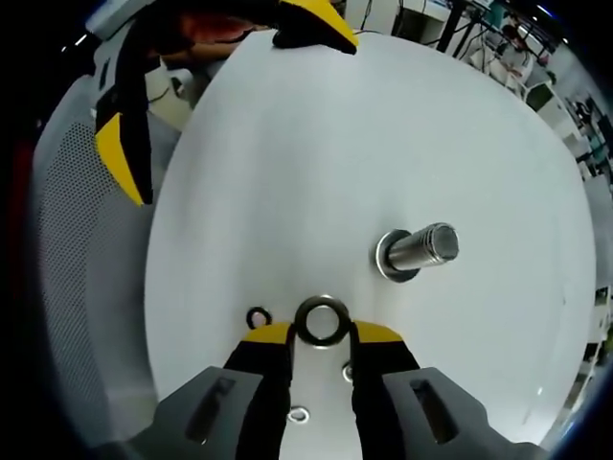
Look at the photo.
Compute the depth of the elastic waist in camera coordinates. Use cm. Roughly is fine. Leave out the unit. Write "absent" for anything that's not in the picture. absent
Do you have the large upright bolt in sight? yes
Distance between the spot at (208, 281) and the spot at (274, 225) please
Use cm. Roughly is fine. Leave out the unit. 7
